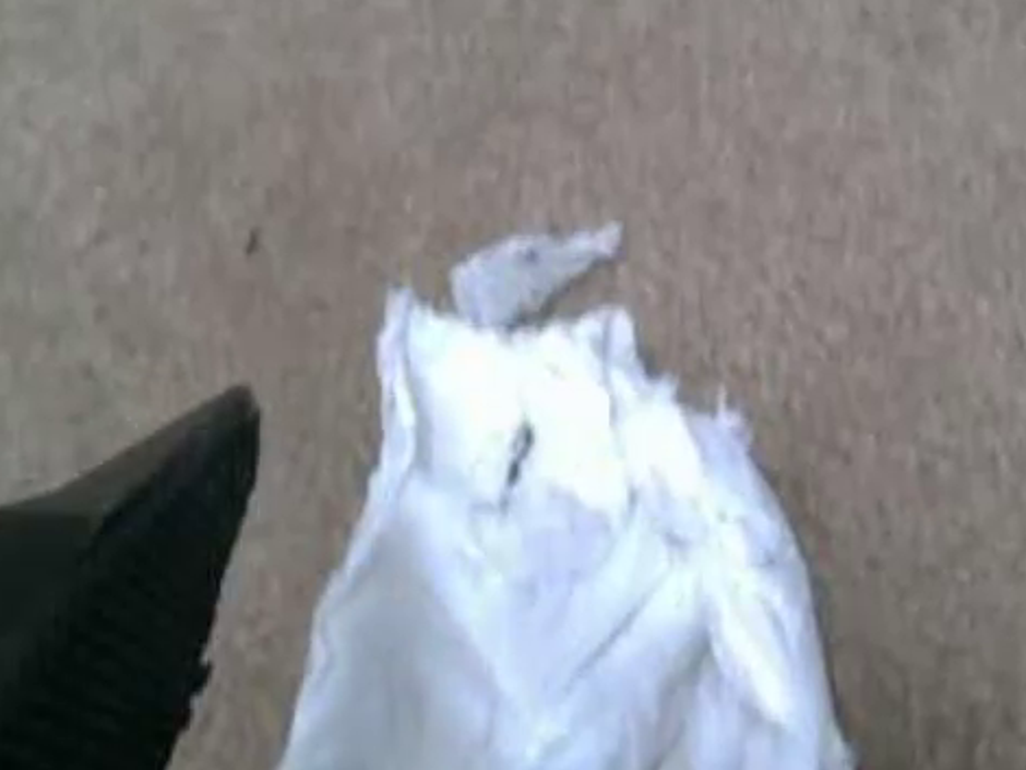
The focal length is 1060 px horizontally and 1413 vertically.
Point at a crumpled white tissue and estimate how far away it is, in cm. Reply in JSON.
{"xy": [553, 696], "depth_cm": 13.6}
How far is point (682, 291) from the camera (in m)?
0.19
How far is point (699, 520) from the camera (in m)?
0.15
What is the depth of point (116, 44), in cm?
20.4
